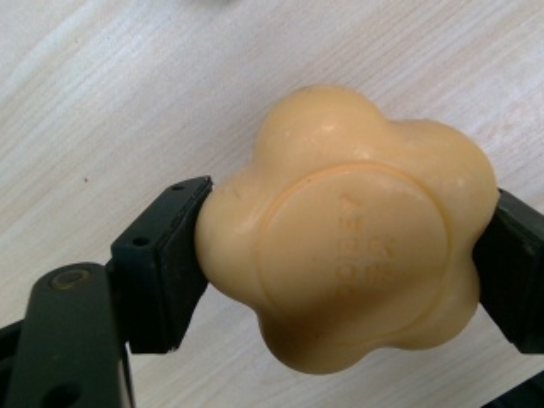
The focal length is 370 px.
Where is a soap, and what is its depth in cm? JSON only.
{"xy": [340, 226], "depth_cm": 7.3}
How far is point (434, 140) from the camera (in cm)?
7.7
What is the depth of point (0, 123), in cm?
14.1
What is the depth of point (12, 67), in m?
0.14
